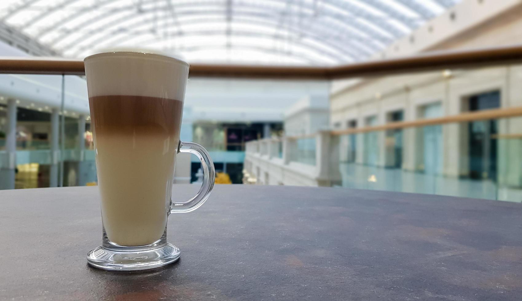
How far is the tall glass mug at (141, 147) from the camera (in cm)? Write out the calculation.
Opposite edges: (148, 52), (151, 269)
Actual span ~ 20.2 cm
Span in the image = sqrt((151 - 148)**2 + (269 - 52)**2) = 217 px
Focal length ~ 400 px
Distance = focal length * actual span / span in the image = 400 * 20.2 / 217 = 37.2 cm
